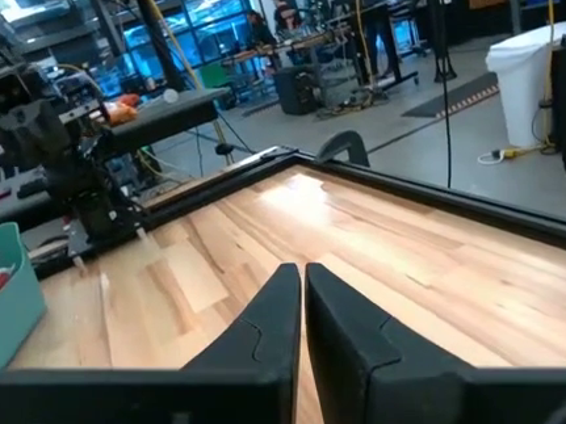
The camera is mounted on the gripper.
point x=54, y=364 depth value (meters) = 0.433
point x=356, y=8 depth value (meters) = 4.075
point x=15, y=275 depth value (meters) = 0.486
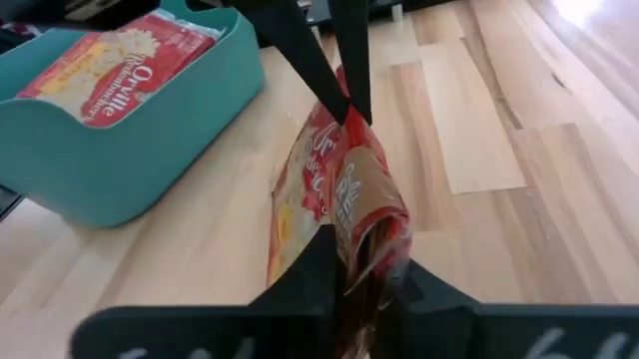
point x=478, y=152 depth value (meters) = 0.208
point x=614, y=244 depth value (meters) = 0.146
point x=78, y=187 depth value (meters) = 0.223
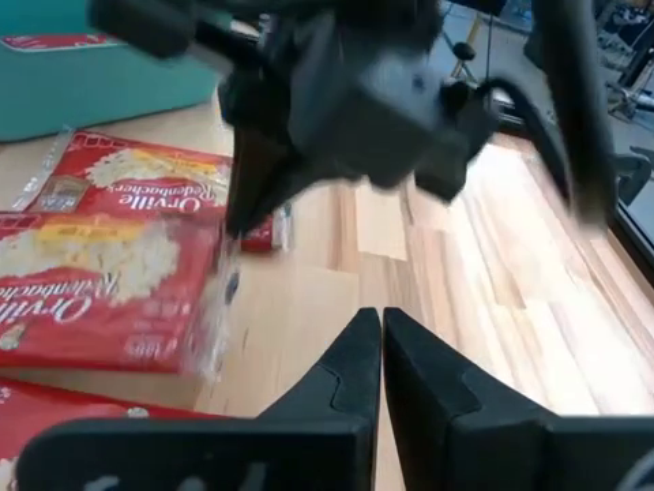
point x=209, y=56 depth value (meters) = 0.188
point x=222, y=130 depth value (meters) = 0.433
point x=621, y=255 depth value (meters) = 0.430
